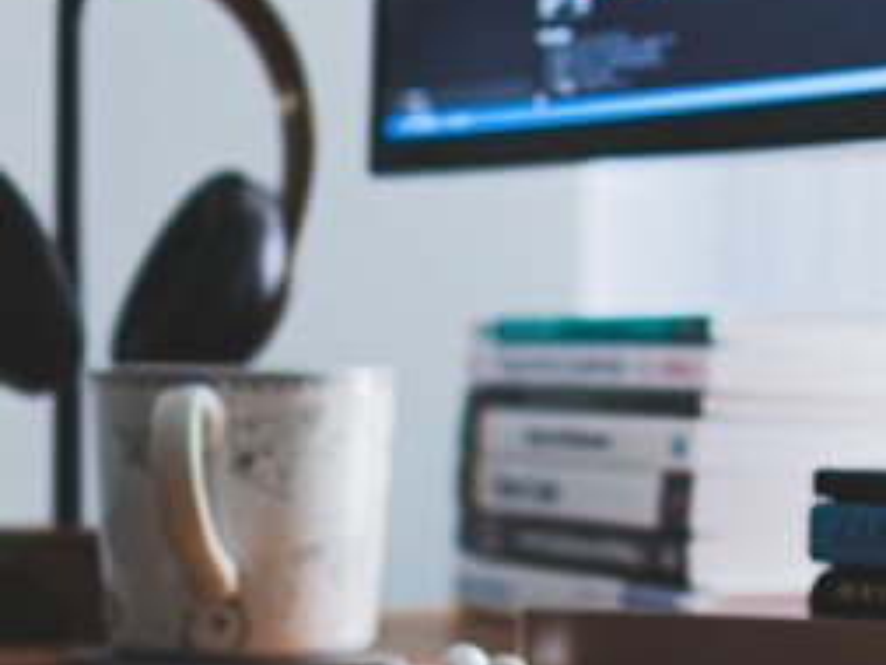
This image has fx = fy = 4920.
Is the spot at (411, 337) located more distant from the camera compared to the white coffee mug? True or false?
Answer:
true
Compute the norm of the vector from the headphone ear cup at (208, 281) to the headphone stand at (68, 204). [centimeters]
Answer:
That's roughly 26 centimetres.
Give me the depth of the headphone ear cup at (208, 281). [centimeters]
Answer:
The headphone ear cup at (208, 281) sits about 173 centimetres away.
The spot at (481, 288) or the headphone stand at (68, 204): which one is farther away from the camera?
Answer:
The spot at (481, 288) is further.
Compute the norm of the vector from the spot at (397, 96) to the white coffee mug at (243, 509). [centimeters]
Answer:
Looks like 28 centimetres.
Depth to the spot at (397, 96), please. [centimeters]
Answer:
188 centimetres from the camera.
